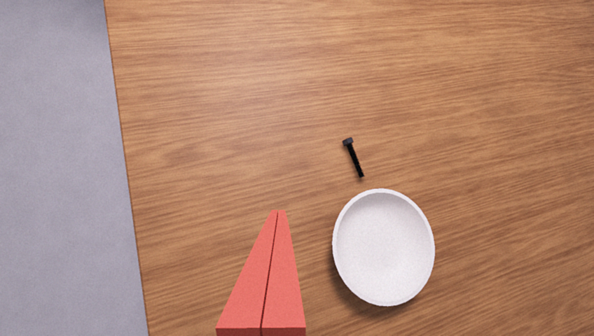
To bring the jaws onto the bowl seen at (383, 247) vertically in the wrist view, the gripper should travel 5.8 cm down.
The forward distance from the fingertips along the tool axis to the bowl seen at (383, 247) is 4.1 cm.
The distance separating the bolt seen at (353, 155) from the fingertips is 10.1 cm.
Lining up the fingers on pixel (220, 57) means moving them 5.6 cm left and 9.0 cm up.
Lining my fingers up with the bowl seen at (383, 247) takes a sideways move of 8.5 cm right.
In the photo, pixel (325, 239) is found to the right of the gripper.
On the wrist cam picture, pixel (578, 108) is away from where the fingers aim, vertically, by 3.6 cm up.
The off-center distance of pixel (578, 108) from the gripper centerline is 36.0 cm right.
